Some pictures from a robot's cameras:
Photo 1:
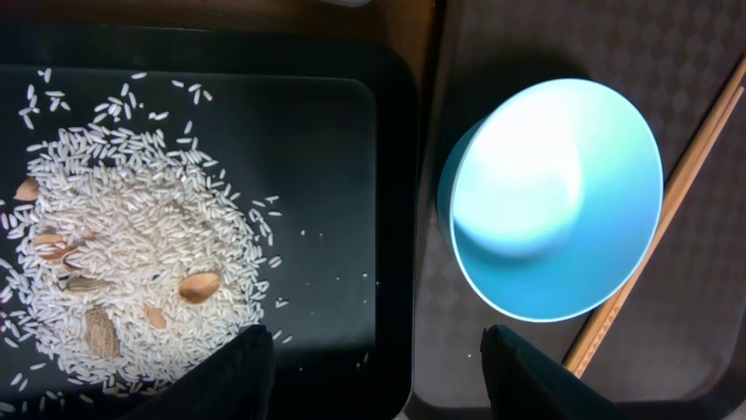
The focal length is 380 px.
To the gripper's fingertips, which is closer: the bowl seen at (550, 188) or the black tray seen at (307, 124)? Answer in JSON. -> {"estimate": "black tray"}
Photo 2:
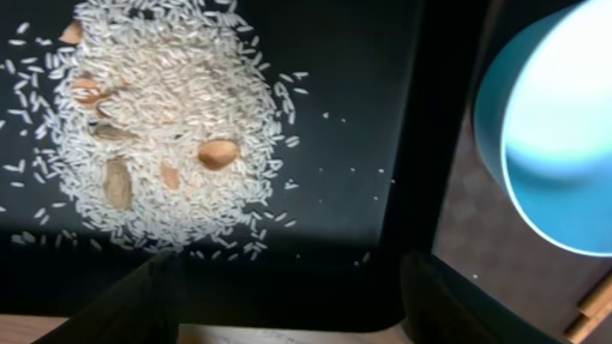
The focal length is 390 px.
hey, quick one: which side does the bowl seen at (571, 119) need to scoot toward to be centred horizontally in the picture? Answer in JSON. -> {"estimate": "left"}
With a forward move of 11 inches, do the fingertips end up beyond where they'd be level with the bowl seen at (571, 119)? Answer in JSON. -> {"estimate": true}
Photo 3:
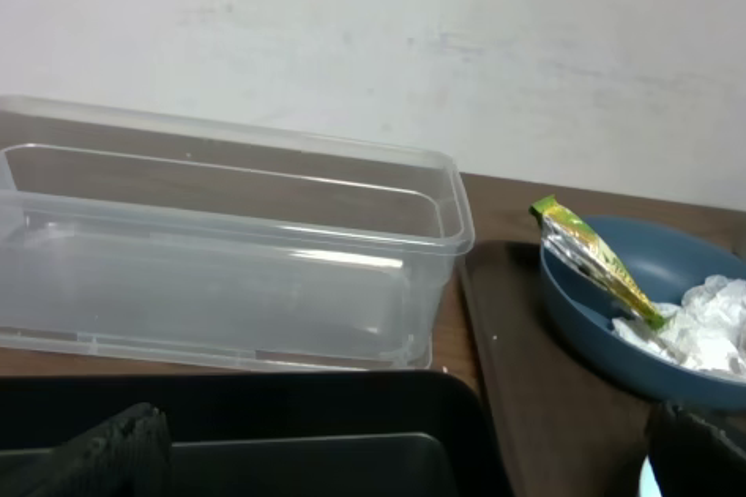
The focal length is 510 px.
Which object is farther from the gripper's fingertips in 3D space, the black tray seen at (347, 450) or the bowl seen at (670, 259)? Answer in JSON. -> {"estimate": "bowl"}
